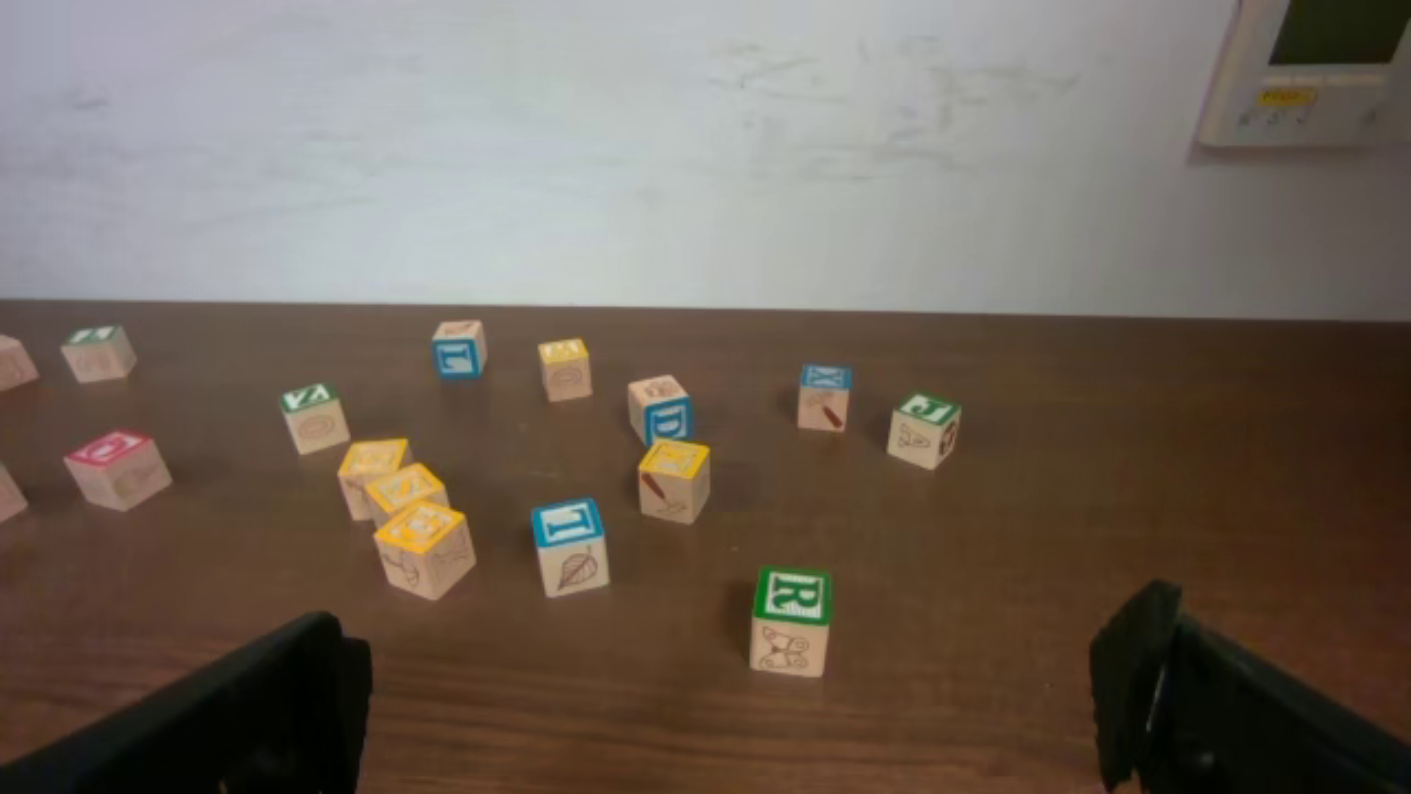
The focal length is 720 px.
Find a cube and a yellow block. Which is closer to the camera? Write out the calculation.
Cube: at (569, 539), depth ≈ 32.9 cm
Yellow block: at (673, 459), depth ≈ 38.3 cm
Comparison: 32.9 < 38.3
Closer: cube
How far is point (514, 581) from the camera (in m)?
0.349
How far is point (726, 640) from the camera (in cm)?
31.5
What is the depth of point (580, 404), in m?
0.500
